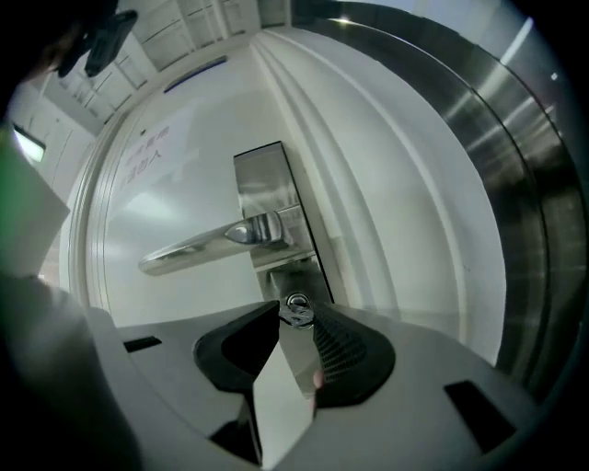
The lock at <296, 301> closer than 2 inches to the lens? No
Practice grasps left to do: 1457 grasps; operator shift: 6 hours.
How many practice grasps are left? 1457 grasps
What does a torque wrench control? It controls how tightly a bolt or nut is turned.
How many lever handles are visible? There is one lever handle.
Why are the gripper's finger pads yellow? The finger pads aren't yellow; they are black.
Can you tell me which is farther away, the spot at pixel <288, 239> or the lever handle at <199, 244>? The spot at pixel <288, 239>
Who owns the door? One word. Unknown
